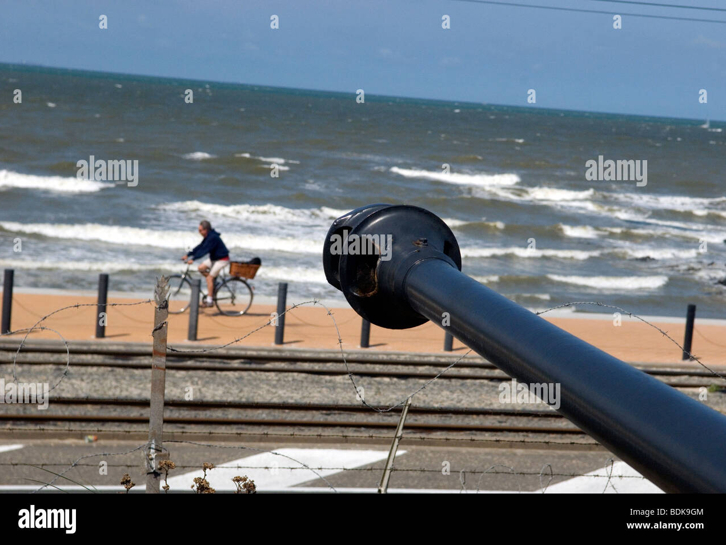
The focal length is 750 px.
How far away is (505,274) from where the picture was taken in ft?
82.6

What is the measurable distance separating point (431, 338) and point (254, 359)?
4.31 metres

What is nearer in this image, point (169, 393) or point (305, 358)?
point (169, 393)

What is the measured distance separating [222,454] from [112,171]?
4052 cm

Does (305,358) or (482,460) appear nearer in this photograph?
(482,460)

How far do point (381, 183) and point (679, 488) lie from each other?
47.9 metres

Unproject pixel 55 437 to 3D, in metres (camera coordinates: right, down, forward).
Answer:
(-3.63, 1.95, 8.86)

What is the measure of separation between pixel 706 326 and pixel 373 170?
37847 mm

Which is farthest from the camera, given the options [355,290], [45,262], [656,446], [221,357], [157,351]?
[45,262]

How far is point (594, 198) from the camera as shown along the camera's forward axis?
163ft

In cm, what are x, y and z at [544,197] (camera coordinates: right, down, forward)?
(1180, -486, 4881)

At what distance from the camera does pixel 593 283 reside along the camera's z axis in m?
25.6

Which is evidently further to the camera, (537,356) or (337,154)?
(337,154)

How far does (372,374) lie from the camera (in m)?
11.9

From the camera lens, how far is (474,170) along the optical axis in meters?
61.4

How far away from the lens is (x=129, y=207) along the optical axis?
33.3 m

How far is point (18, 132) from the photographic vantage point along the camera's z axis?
181 feet

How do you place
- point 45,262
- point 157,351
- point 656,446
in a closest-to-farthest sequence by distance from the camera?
point 656,446
point 157,351
point 45,262

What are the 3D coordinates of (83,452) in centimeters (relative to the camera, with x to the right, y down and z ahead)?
(-316, 203, 849)

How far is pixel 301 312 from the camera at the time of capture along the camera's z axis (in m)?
16.7

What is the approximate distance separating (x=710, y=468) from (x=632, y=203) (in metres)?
50.3

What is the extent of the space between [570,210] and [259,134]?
124 feet

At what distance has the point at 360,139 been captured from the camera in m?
78.7
